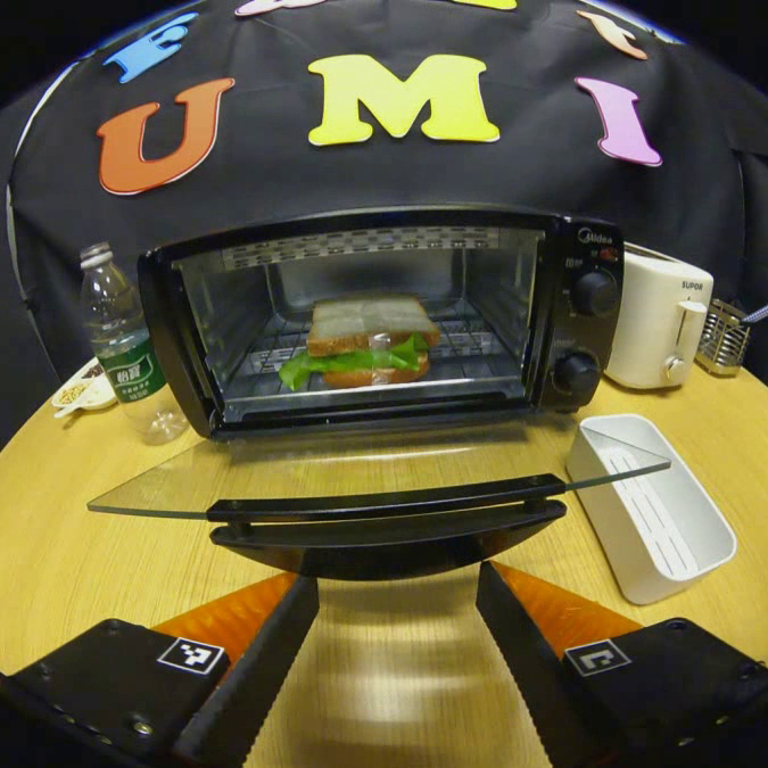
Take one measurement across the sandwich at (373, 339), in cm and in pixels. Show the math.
Actual size ≈ 9.7 cm
Endpoints: (306, 346), (440, 334)
Apparent size = √((440 − 306)² + (346 − 334)²) = 135 px
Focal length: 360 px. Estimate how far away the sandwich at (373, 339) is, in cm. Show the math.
Depth = focal length × actual size / apparent size = 360 × 9.7 / 135 = 25.9 cm
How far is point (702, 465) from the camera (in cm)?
23.5
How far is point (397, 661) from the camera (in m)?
0.145
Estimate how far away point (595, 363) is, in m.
0.239
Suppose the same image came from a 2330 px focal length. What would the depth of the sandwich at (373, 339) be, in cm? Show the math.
Depth = focal length × actual size / apparent size = 2330 × 9.7 / 135 = 167.4 cm
